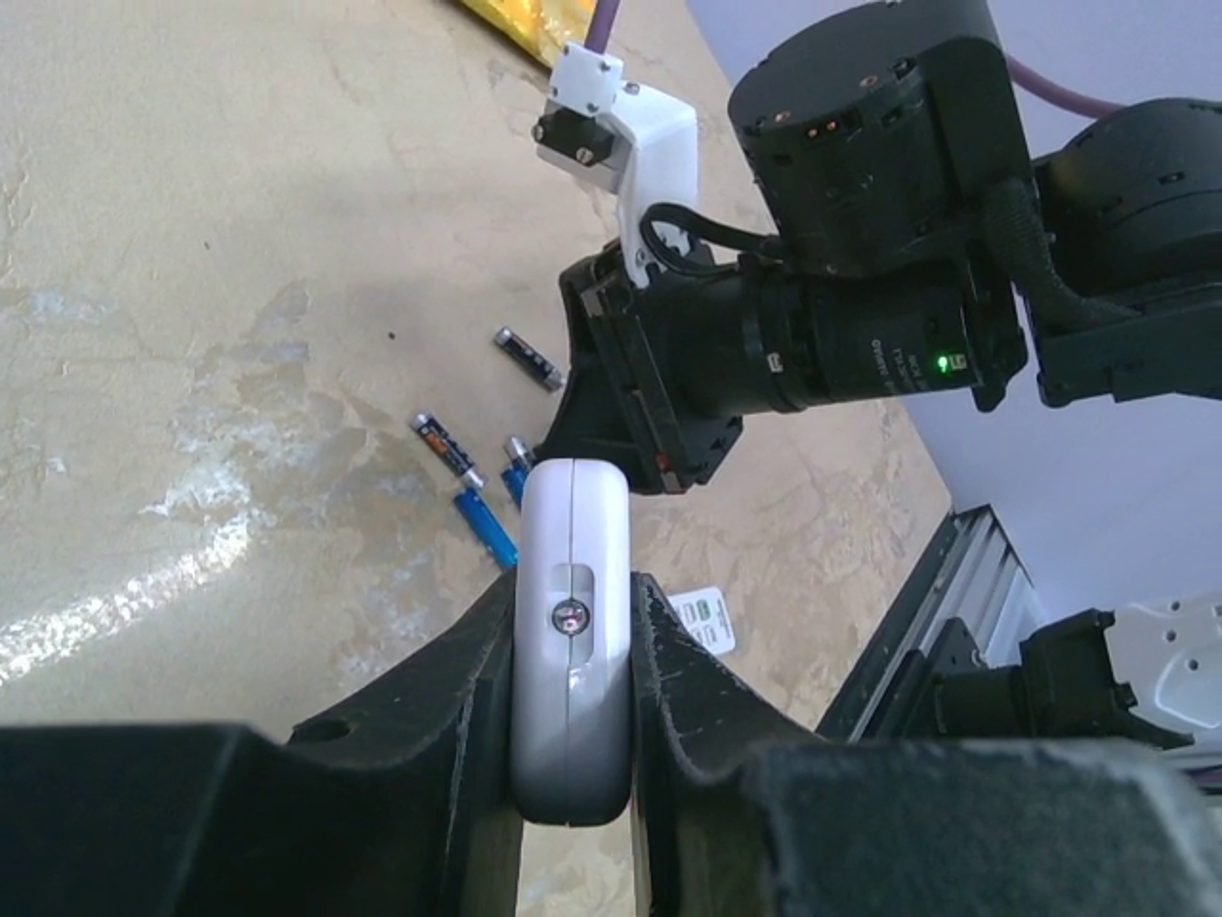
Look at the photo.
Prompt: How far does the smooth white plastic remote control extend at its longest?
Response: Approx. 2.0 inches.

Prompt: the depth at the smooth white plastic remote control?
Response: Approx. 3.8 inches.

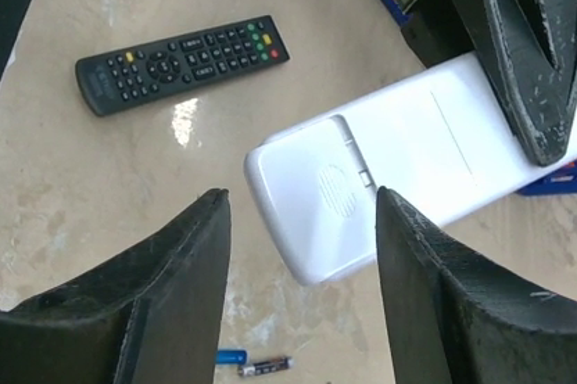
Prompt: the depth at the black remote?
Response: Approx. 16.4 inches.

